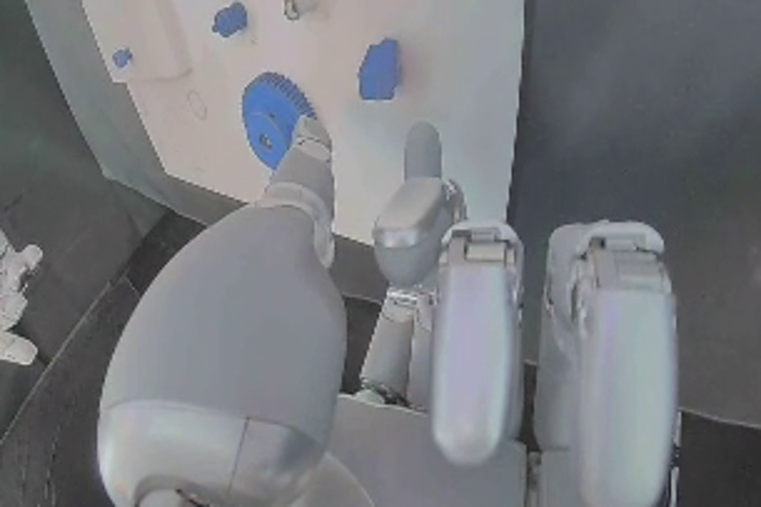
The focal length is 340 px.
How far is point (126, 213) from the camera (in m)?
1.20
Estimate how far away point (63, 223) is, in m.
0.97
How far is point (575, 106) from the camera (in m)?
0.12
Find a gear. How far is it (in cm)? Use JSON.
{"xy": [273, 123], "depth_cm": 20.3}
